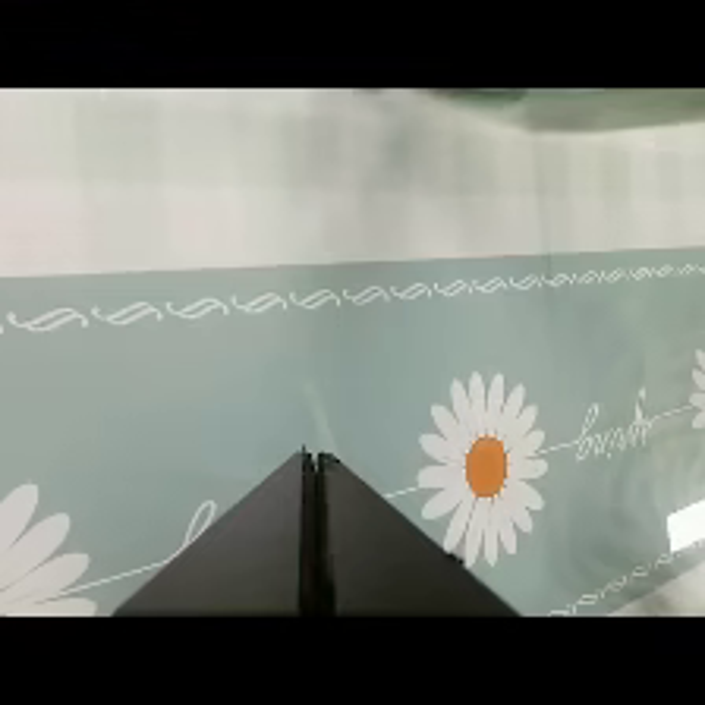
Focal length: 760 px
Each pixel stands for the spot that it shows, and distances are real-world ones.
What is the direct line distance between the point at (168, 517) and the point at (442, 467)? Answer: About 17.3 cm.
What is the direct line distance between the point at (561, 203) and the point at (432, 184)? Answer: About 12.4 cm.
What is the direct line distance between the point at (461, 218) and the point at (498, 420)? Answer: About 12.7 cm.
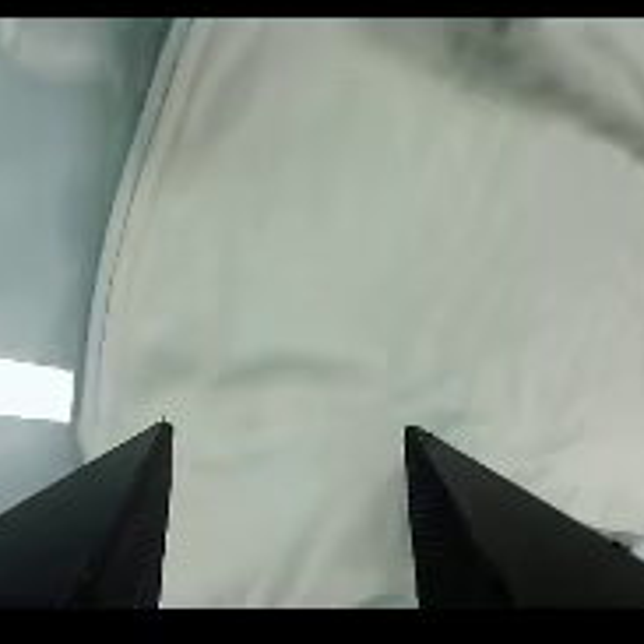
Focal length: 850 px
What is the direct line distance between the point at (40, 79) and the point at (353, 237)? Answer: About 11.9 cm.
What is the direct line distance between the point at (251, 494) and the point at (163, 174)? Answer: About 15.4 cm.
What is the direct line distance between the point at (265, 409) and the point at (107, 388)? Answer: About 6.9 cm.
